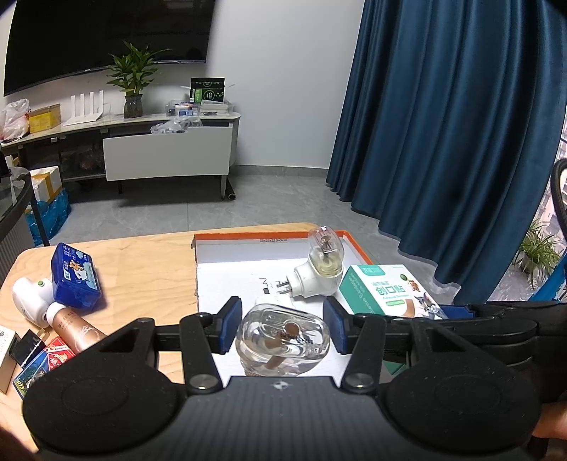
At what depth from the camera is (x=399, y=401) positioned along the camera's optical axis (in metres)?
0.048

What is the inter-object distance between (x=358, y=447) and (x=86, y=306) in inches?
12.86

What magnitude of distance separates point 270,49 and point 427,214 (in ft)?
4.232

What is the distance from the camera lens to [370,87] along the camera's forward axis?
1261mm

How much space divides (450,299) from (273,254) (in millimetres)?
969

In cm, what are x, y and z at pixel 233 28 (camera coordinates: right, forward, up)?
(-29.0, 115.0, 125.1)

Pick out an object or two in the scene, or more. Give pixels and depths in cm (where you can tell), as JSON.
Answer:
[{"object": "white cap", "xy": [54, 311]}, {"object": "blue tin", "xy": [76, 277], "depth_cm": 23.9}, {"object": "green button", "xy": [41, 284]}, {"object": "white plug-in vaporizer", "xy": [314, 270], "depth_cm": 31.2}, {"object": "bandage box", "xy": [386, 291], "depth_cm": 20.6}, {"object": "shallow white tray", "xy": [227, 277], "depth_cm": 35.2}]

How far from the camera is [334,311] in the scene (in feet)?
0.415

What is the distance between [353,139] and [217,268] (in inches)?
55.63

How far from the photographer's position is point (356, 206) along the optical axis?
153.5 cm

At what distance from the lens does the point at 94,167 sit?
1.102m

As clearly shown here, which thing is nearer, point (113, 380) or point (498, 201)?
point (113, 380)

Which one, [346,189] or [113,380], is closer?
[113,380]

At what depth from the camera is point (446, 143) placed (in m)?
0.906

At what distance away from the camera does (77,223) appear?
1.008 m

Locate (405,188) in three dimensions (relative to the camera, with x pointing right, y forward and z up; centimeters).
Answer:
(61.4, 120.6, 27.1)

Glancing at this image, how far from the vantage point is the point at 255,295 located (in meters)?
0.333

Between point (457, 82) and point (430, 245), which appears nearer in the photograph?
point (457, 82)
